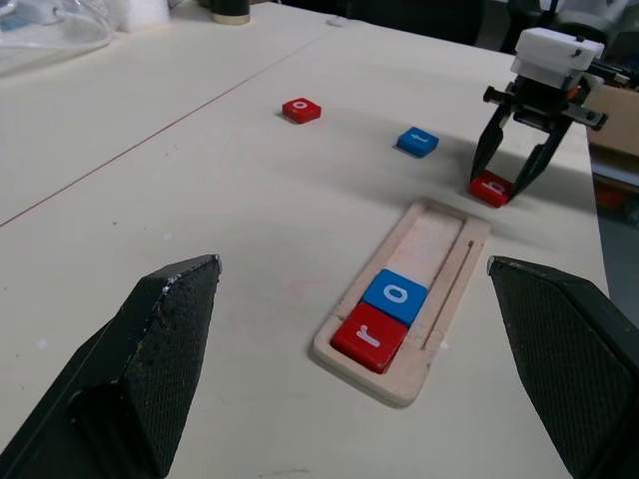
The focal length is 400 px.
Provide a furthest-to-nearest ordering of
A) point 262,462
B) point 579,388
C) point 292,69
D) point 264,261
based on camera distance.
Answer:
point 292,69, point 264,261, point 262,462, point 579,388

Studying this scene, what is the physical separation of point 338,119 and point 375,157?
0.077 m

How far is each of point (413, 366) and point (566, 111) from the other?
225 millimetres

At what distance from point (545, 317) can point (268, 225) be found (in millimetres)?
215

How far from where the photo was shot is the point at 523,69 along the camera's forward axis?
0.272 meters

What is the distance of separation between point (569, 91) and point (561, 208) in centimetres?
10.1

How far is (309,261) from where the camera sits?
0.832 feet

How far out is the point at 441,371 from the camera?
0.205 metres

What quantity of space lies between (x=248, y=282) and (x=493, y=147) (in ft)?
0.768

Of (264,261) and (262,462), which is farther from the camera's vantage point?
(264,261)

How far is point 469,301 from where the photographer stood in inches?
9.53

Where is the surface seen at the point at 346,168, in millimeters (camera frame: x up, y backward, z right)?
(63, -341, 25)

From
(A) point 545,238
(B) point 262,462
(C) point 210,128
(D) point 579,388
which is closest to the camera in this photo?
(D) point 579,388

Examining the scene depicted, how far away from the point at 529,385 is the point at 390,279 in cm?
15.2

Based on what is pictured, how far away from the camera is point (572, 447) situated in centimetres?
7.1

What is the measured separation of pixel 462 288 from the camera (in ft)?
0.807

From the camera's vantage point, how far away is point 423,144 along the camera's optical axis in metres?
0.368

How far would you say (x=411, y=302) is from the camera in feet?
0.743

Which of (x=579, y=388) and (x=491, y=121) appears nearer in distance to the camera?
(x=579, y=388)

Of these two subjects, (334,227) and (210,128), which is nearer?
(334,227)

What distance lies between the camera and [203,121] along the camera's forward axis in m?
0.378

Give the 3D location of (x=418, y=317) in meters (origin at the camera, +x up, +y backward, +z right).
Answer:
(-0.044, -0.223, 0.057)

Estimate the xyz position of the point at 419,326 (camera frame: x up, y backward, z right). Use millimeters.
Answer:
(-48, -219, 57)
